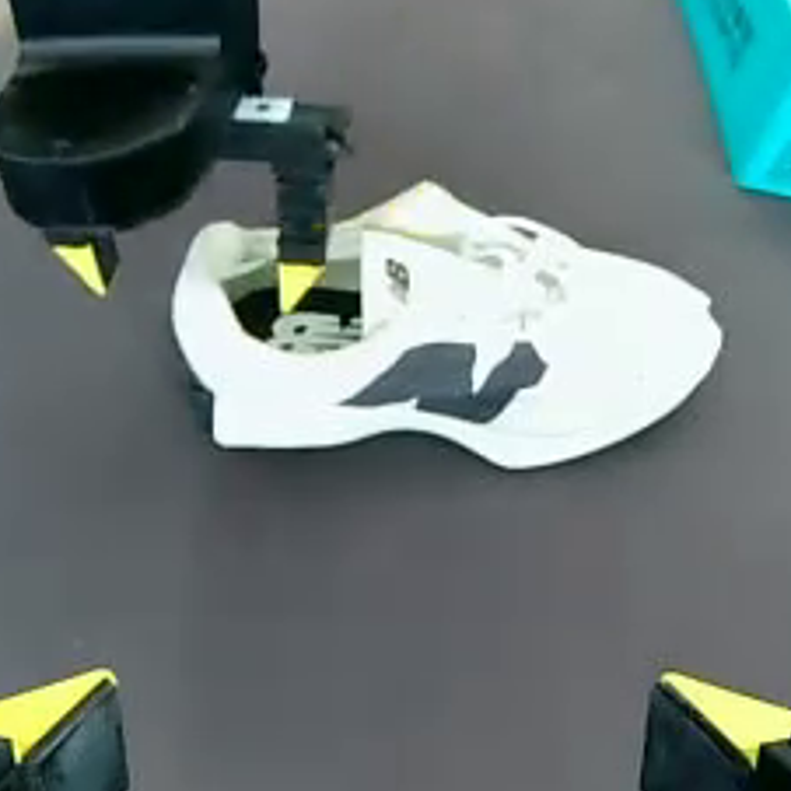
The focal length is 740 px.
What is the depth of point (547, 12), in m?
0.566
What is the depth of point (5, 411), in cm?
40.3
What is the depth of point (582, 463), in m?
0.397
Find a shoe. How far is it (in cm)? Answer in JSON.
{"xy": [516, 344], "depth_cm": 34.2}
